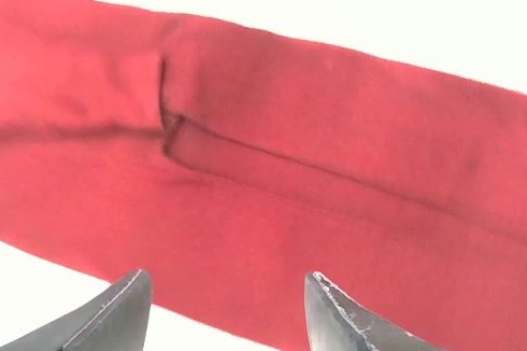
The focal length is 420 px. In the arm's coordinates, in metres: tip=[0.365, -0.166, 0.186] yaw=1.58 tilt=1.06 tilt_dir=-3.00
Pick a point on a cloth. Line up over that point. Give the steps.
Cloth: at (232, 159)
Going straight down, the gripper lands at: (289, 289)
Gap right in the picture ≈ -0.044 m
Gap up in the picture ≈ 0.104 m
Picture right, in the arm's axes = (cos(yaw), sin(yaw)) = (cos(1.58), sin(1.58)) = (-0.009, 1.000)
Picture up, in the arm's axes = (-sin(yaw), cos(yaw)) = (-1.000, -0.009)
Move = gap right * picture right + gap up * picture up = -0.044 * (-0.009, 1.000) + 0.104 * (-1.000, -0.009) = (-0.104, -0.045) m
New position = tip + move = (0.365, -0.166) + (-0.104, -0.045) = (0.261, -0.211) m
Length of the move = sqrt((-0.104)^2 + (-0.045)^2) = 0.113 m
Lined up to begin with (within 0.02 m)? 0.113 >= 0.02, so no
